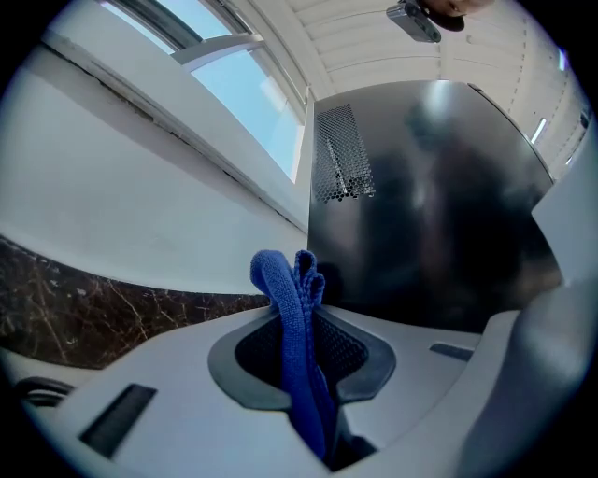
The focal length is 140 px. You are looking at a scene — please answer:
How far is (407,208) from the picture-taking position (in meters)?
0.108

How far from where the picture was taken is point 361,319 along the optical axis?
0.071m

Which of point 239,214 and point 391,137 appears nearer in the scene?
point 391,137

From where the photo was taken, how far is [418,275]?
10.0 centimetres

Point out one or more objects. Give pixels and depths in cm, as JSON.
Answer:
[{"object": "vent grille", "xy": [340, 154], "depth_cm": 15.9}, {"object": "folded blue cloth", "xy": [296, 327], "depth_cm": 8.1}]

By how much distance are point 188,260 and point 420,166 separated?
0.998ft

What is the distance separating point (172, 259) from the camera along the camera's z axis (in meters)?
0.148

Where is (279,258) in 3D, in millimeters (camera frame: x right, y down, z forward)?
(-13, 15, 100)

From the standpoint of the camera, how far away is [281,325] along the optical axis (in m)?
0.084

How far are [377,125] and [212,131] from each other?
23.8 centimetres

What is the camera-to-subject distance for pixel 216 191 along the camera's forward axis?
21.0cm

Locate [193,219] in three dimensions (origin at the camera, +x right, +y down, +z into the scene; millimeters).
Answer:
(-150, -25, 178)

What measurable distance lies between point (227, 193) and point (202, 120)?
0.413 ft

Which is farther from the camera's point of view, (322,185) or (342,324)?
(322,185)

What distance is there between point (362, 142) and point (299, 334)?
0.686 ft

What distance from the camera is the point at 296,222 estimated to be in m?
0.416

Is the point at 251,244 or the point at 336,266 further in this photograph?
the point at 251,244

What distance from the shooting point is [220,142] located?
0.184 metres
